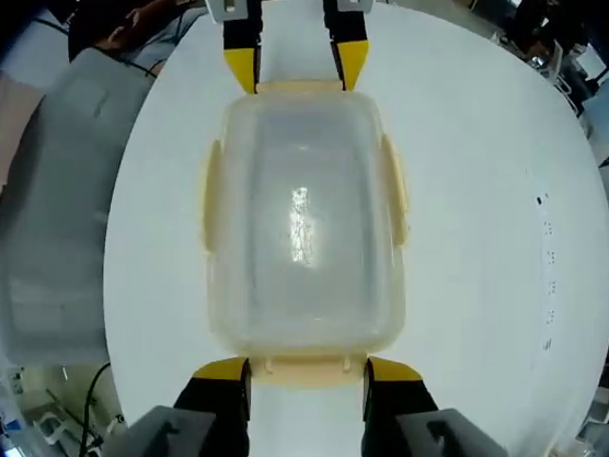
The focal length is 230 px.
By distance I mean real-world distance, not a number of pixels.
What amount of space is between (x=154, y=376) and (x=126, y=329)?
0.063 m

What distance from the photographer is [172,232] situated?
20.6 centimetres

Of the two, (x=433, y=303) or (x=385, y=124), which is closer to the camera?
(x=433, y=303)

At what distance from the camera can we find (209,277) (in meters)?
0.191

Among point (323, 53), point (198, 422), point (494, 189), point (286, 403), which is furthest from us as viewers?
point (323, 53)

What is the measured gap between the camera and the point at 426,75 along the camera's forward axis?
245 millimetres

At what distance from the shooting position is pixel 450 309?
180 millimetres

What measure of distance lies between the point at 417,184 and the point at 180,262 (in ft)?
0.804

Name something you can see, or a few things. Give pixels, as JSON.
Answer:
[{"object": "person", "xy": [117, 22]}, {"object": "clear plastic food container", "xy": [303, 214]}]

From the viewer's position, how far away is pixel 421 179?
0.208m

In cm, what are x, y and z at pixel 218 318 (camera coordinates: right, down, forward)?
(-7.6, 7.8, 18.1)

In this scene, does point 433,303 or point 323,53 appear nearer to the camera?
point 433,303

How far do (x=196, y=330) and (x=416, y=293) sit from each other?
0.207 metres

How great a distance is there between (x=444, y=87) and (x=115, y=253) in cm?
48.2

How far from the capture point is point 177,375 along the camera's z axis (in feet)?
0.571

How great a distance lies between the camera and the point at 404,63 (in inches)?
9.86

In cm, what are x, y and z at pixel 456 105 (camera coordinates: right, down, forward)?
(20.4, -17.3, 23.2)

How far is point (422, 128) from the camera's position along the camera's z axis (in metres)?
0.222
